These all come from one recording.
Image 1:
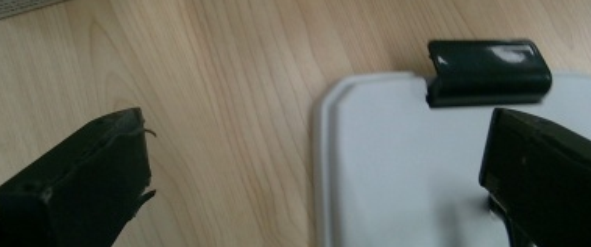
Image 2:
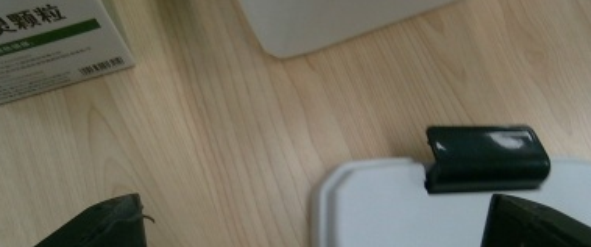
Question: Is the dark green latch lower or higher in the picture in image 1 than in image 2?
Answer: higher

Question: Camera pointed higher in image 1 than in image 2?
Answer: no

